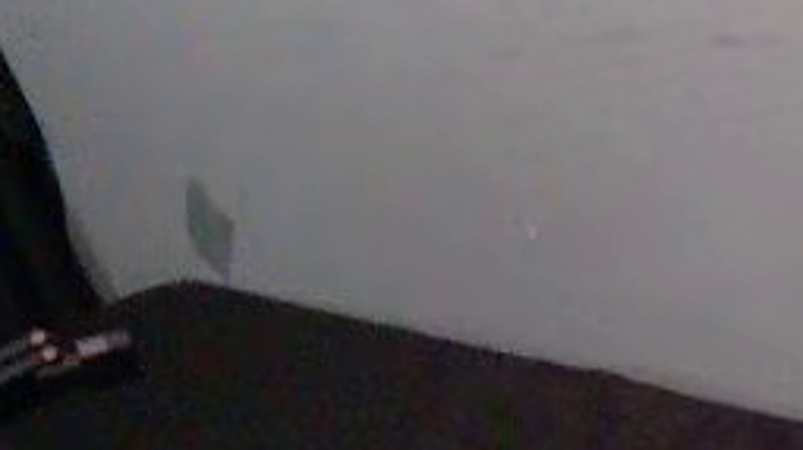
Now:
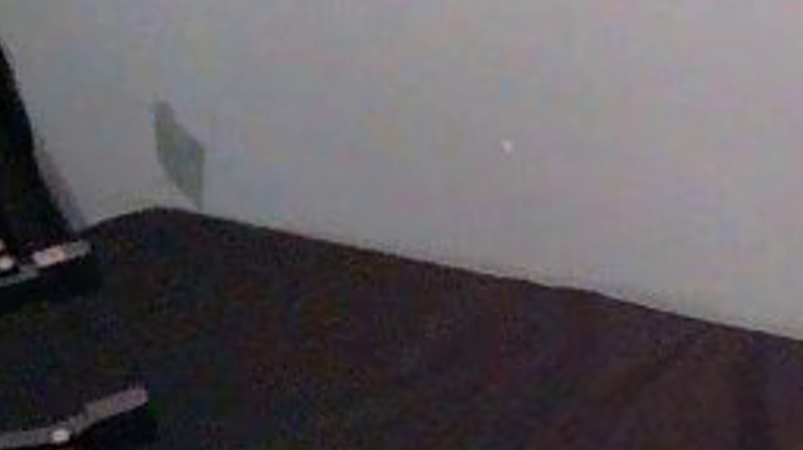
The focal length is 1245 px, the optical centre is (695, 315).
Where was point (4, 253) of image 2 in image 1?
[48, 343]
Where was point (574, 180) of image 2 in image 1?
[598, 266]
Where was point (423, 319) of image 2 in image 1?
[449, 399]
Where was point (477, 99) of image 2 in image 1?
[503, 186]
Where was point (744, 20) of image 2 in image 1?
[765, 118]
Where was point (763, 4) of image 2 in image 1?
[784, 104]
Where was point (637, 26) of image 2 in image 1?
[661, 121]
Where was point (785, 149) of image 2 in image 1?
out of view
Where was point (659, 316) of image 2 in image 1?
[681, 399]
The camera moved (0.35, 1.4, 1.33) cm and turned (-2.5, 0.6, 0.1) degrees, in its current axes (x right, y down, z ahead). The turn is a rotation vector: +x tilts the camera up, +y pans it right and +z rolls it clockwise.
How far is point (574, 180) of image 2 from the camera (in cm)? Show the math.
Same point in image 1: (598, 266)
Lens distortion: small
Without the rotation = (598, 266) rotated by (2.5, -0.6, -0.1) degrees = (584, 212)
Shift in y = 212 − 180 = 32 px
Pixels from centre = 212 − 315 = -103 px
Depth = (focal length × move down − pixels from centre × move ahead) / shift = (1245 × 1.4 − (-103) × 1.33) / 32 = (1743 − (-136.99)) / 32 = 1879.99 / 32 = 58.7 cm
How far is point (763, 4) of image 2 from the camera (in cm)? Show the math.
Same point in image 1: (784, 104)
Lens distortion: small
Without the rotation = (784, 104) rotated by (2.5, -0.6, -0.1) degrees = (771, 48)
Shift in y = 48 − 4 = 44 px
Pixels from centre = 48 − 315 = -267 px
Depth = (focal length × move down − pixels from centre × move ahead) / shift = (1245 × 1.4 − (-267) × 1.33) / 44 = (1743 − (-355.11)) / 44 = 2098.11 / 44 = 47.7 cm
